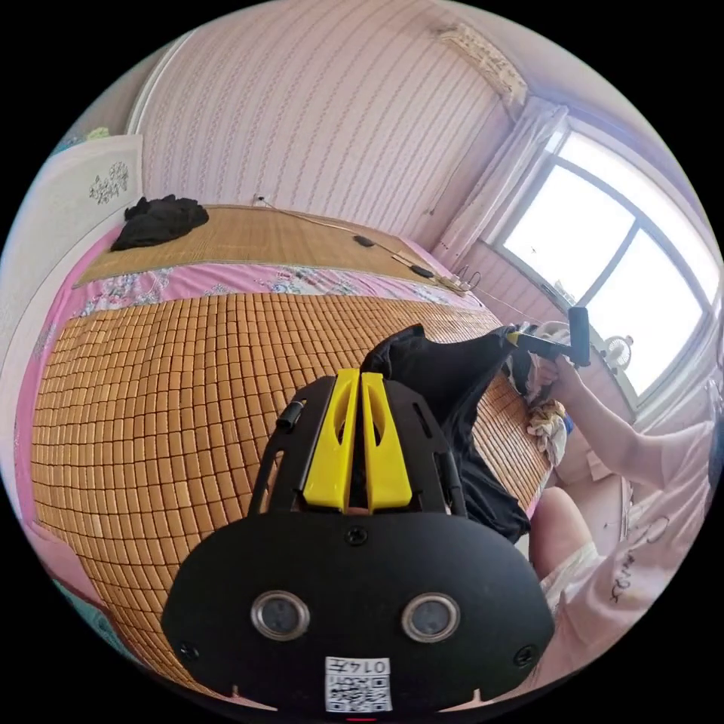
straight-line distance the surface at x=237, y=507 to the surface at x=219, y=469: 0.062 m
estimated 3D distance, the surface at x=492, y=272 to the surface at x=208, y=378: 2.155 m
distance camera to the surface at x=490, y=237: 1.574 m
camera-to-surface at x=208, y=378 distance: 0.324 m
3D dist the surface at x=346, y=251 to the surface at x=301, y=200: 0.729 m
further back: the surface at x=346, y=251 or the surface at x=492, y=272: the surface at x=492, y=272
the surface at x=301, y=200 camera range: 1.159 m
